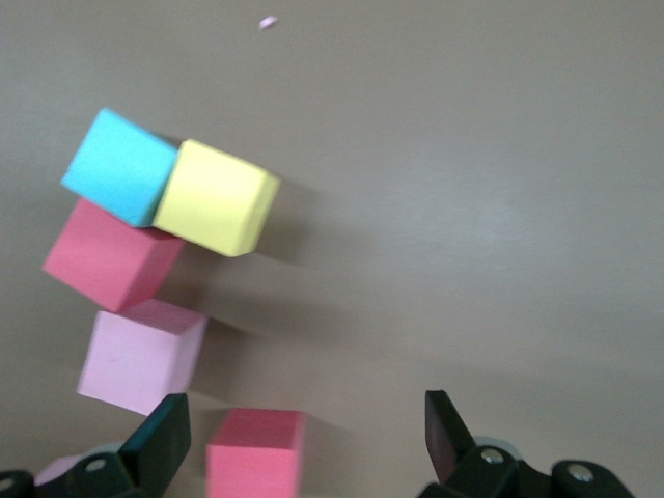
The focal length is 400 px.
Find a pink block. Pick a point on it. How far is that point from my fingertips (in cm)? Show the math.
Where the fingertips would meet: pixel (308, 396), depth: about 16.4 cm
Pink block: pixel (116, 264), depth: about 27.2 cm
Ahead = object depth - fingertip depth = 27.2 - 16.4 = 10.8 cm
Right of the fingertips: about -13.8 cm
Down from the fingertips: about -5.1 cm
Distance = sqrt(ahead^2 + right^2 + down^2) = sqrt(10.8^2 + (-13.8)^2 + (-5.1)^2) = 18.3 cm
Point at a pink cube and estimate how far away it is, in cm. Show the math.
Location: (143, 350)
Edges: (128, 408), (156, 300)
Size in the image = sqrt((156 - 128)^2 + (408 - 300)^2) = 112 px
Physical size: about 8.2 cm
Depth = focal length * physical size / size in the image = 400 * 8.2 / 112 = 29.3 cm
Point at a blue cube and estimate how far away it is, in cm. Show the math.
Location: (120, 168)
Edges: (81, 145), (163, 192)
Size in the image = sqrt((163 - 81)^2 + (192 - 145)^2) = 95 px
Physical size: about 6.2 cm
Depth = focal length * physical size / size in the image = 400 * 6.2 / 95 = 26.1 cm
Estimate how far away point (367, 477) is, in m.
0.341
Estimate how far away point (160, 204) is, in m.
0.276
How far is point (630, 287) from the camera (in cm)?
32.6
